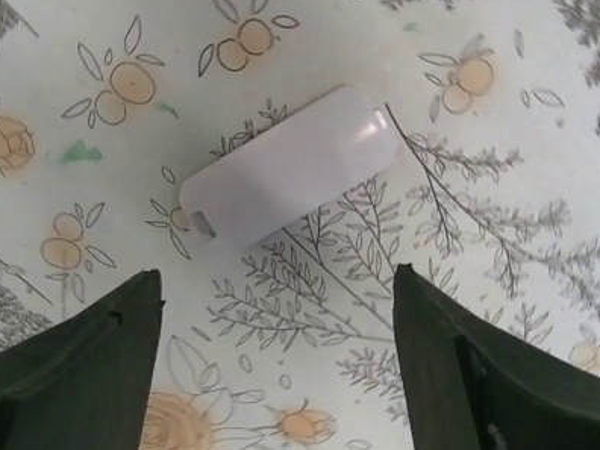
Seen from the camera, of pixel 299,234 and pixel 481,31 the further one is pixel 299,234.
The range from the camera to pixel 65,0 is 6 in.
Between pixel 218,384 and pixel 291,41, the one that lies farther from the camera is pixel 218,384.
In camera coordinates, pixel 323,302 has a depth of 8 in.
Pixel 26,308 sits 8 in from the camera.
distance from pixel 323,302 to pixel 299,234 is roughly 1 in
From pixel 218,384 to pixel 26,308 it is 3 in.
